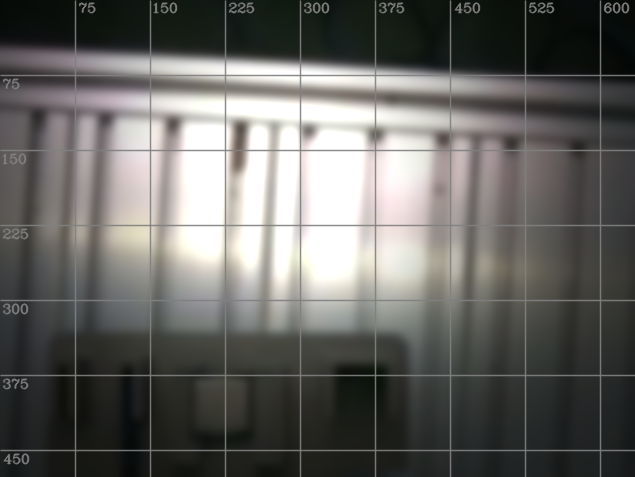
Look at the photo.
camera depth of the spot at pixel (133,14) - 1418 millimeters
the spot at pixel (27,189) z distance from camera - 522 millimeters
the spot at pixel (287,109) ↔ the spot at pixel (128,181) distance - 102 millimeters
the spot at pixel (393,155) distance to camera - 516 millimeters
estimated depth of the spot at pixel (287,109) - 522 millimeters
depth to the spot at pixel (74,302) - 509 millimeters
